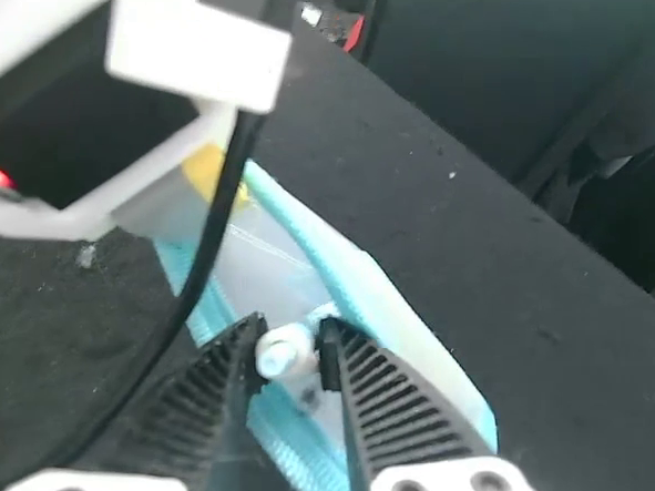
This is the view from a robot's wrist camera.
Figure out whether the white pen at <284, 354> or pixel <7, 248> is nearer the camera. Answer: white pen at <284, 354>
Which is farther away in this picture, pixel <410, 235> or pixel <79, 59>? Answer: pixel <410, 235>
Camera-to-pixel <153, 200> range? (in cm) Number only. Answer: 10
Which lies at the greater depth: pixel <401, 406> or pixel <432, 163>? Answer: pixel <432, 163>
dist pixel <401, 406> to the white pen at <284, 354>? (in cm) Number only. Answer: 3
